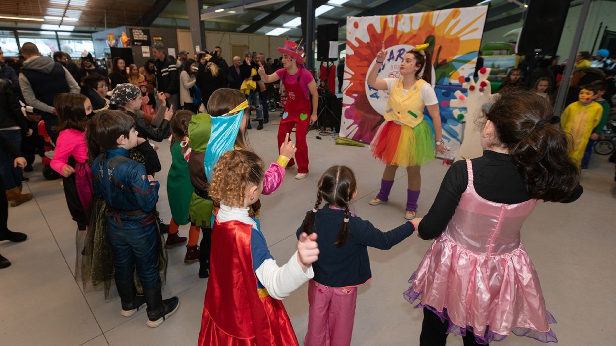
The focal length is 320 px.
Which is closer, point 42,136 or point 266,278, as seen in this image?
point 266,278

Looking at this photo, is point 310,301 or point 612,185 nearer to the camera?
point 310,301

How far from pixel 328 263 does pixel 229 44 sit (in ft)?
47.4

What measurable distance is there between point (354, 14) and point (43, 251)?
15.7 metres

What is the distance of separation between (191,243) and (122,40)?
1136 centimetres

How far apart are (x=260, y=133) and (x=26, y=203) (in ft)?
13.6

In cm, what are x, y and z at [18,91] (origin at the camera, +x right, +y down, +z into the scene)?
(-430, -121, 472)

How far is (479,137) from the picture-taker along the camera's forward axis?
3.91 meters

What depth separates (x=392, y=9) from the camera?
13844 millimetres

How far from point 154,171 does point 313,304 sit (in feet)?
4.99

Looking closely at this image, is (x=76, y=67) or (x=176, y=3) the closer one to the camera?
(x=76, y=67)

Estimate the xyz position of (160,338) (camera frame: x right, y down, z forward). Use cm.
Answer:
(-89, 99, 191)

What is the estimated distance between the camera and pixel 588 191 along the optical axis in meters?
4.12

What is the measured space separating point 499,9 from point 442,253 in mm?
17071

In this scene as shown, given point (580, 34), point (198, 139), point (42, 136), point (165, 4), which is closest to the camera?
point (198, 139)

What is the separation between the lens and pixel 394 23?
5207 millimetres

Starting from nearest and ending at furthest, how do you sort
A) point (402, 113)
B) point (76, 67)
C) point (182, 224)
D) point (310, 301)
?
1. point (310, 301)
2. point (182, 224)
3. point (402, 113)
4. point (76, 67)

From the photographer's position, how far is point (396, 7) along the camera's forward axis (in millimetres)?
13711

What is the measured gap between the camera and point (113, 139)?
174cm

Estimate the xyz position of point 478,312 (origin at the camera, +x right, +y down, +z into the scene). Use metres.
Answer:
(0.70, 0.57, 1.30)

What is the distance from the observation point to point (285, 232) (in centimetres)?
304

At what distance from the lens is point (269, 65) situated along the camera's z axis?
9.52 meters

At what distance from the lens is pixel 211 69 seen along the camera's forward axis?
6.52 m
